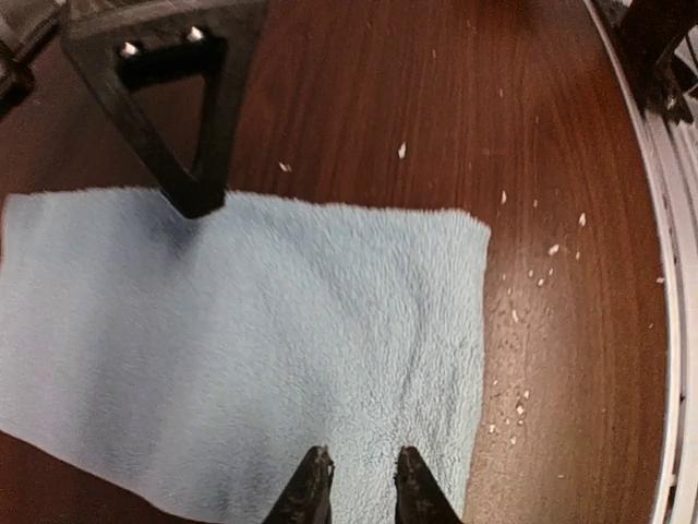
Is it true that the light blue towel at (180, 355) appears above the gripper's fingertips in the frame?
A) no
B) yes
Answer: B
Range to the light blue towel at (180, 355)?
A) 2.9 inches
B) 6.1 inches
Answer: B
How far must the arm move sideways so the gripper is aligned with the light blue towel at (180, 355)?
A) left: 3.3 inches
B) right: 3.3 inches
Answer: A
